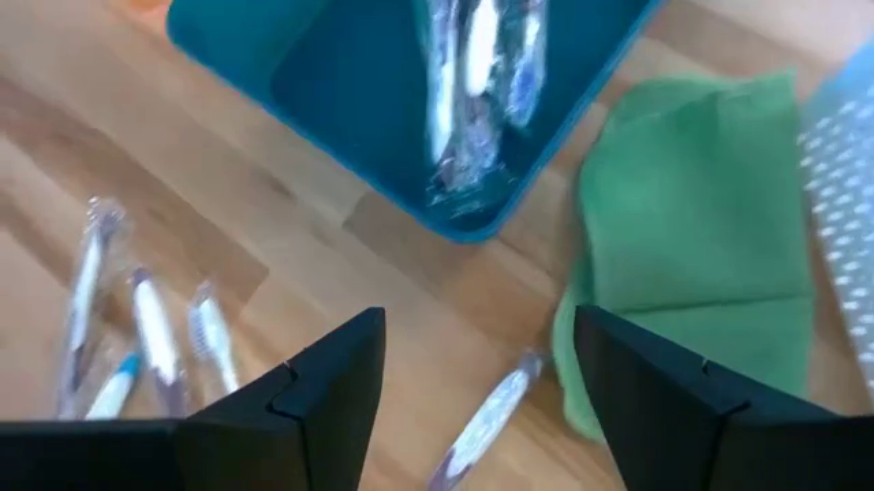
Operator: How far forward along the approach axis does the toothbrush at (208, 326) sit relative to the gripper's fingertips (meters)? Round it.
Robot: It's 0.11 meters.
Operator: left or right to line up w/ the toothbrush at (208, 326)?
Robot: Left.
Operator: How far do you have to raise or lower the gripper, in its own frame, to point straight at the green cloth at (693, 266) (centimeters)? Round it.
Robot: It's 2 centimeters down in the gripper's frame.
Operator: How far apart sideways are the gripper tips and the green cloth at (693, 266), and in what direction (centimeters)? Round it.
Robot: That's 10 centimeters to the right.
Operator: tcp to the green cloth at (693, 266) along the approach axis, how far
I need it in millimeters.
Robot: 83 millimeters.
